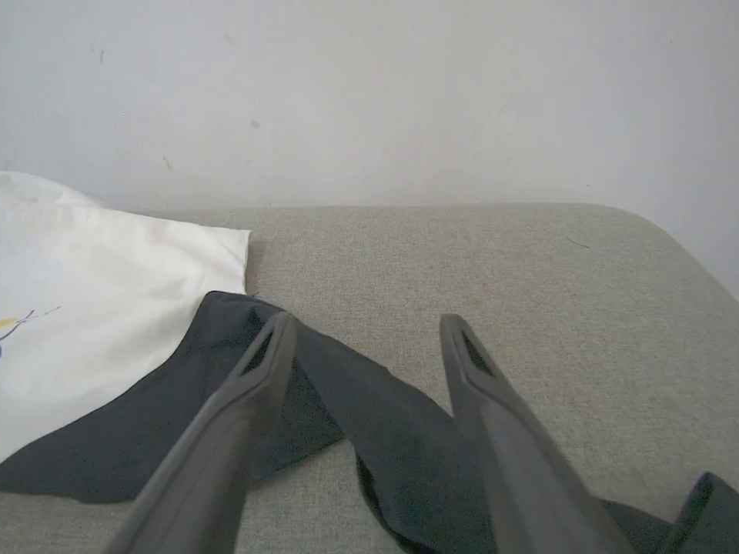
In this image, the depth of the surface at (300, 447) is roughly 7.4 inches.
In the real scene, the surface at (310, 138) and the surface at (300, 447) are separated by 14.9 inches, point to point.
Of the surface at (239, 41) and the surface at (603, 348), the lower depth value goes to the surface at (603, 348).
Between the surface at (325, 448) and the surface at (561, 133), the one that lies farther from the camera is the surface at (561, 133).
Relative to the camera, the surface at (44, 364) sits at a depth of 8.8 inches.
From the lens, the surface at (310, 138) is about 18.3 inches away.
